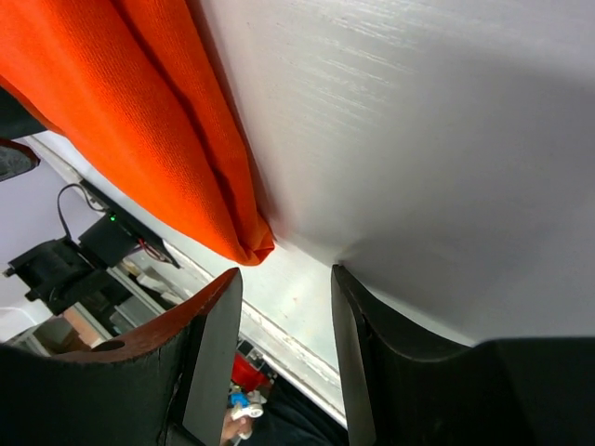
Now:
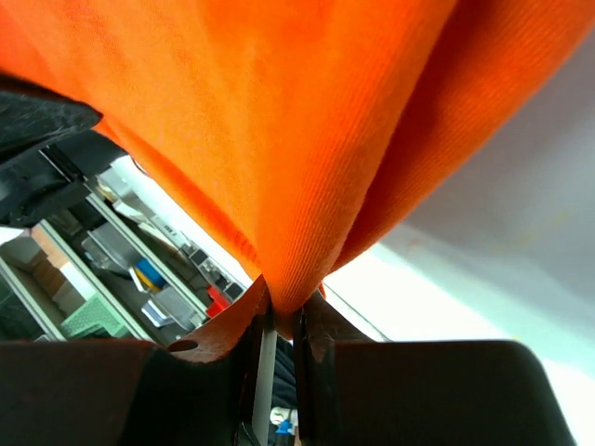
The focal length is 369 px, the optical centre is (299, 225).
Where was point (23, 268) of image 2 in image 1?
[57, 348]
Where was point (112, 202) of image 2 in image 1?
[135, 276]
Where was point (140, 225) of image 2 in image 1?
[163, 294]
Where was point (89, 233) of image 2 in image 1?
[116, 308]
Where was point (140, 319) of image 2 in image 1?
hidden
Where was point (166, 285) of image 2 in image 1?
hidden
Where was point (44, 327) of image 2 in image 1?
hidden
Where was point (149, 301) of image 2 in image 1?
hidden
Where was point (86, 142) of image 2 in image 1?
[109, 241]
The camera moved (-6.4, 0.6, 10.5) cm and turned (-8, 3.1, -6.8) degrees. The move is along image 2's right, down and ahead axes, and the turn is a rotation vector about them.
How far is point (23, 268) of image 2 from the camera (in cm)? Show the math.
In image 1: (57, 348)
Lens distortion: small
With the camera's turn undone = (57, 348) rotated by (8, -3.1, 6.8) degrees = (25, 266)
Disparity in x = 25 - 23 = 2 px, too small to triangulate
Depth ~ 237.5 cm
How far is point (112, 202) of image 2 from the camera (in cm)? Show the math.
In image 1: (135, 276)
Lens distortion: small
With the camera's turn undone = (135, 276) rotated by (8, -3.1, 6.8) degrees = (110, 204)
Disparity in x = 110 - 112 = -2 px, too small to triangulate
Depth ~ 236.1 cm
